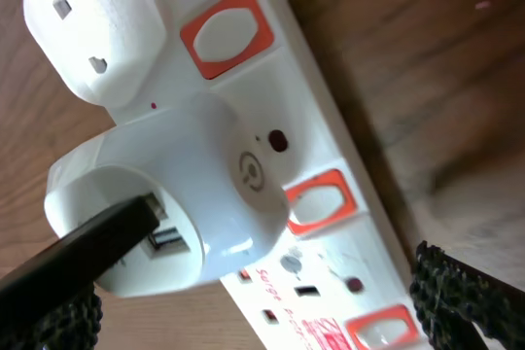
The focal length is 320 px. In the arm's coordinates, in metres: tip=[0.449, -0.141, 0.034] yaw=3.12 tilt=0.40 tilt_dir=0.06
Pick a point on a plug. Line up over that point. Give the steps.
Plug: at (100, 37)
Going straight down, the gripper lands at: (268, 248)
Error right in the image: about -0.053 m
Error up in the image: about 0.069 m
Image right, in the arm's axes = (cos(yaw), sin(yaw)) = (cos(3.12), sin(3.12)) = (-1.000, 0.022)
Image up, in the arm's axes = (-sin(yaw), cos(yaw)) = (-0.022, -1.000)
Move = error right * image right + error up * image up = -0.053 * (-1.000, 0.022) + 0.069 * (-0.022, -1.000) = (0.051, -0.070) m
New position = tip + move = (0.449, -0.141) + (0.051, -0.070) = (0.500, -0.211) m
Distance to move = sqrt(0.051^2 + (-0.070)^2) = 0.087 m
Lined up before moving (within 0.02 m)? 0.087 >= 0.02, so no
